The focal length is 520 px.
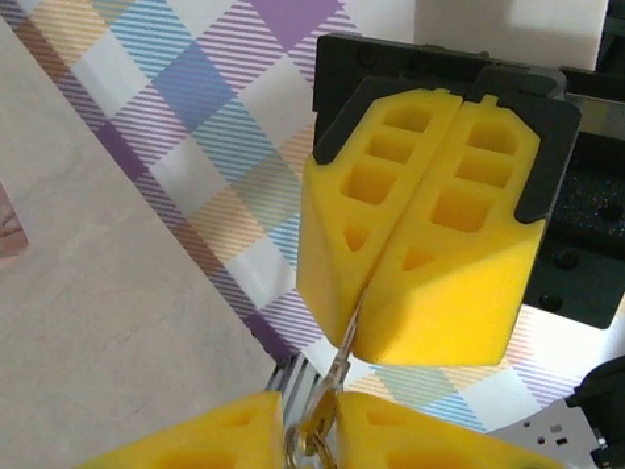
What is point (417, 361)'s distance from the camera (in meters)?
0.097

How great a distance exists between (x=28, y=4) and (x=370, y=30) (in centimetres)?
47.1

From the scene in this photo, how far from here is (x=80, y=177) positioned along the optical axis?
59.6 cm

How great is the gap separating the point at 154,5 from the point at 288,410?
557mm

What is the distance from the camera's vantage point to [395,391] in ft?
2.581

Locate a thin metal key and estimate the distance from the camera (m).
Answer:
(348,347), 0.091 m

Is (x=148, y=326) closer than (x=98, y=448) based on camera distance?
No

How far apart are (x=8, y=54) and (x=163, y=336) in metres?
0.383

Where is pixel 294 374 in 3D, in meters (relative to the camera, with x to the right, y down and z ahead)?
(-0.026, 0.199, 0.740)

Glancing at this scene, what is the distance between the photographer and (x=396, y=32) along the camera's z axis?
0.614 meters

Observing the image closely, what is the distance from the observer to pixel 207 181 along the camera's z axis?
2.387ft

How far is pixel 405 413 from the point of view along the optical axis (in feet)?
0.264

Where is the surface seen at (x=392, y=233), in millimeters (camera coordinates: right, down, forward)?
(15, 0, 96)

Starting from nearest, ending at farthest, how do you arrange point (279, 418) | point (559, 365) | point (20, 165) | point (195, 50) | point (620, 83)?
point (279, 418), point (620, 83), point (20, 165), point (195, 50), point (559, 365)

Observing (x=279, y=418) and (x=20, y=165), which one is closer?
(x=279, y=418)

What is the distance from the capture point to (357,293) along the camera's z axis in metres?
0.089

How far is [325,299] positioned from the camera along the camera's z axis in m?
0.100

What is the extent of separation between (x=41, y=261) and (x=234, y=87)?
0.328 metres
